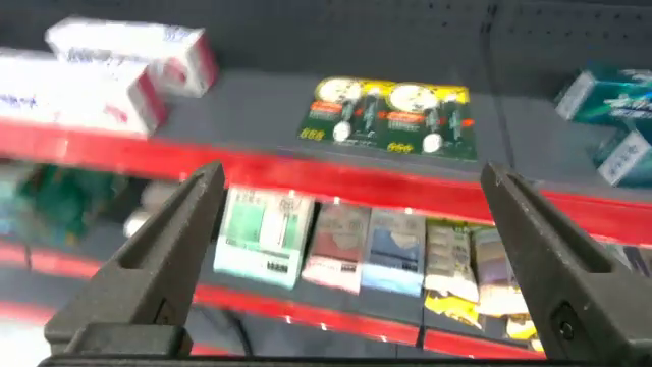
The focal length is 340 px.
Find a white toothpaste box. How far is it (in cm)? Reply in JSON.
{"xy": [85, 40], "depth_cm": 39.7}
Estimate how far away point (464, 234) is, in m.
0.702
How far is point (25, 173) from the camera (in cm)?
65.0
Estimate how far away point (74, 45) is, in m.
0.402
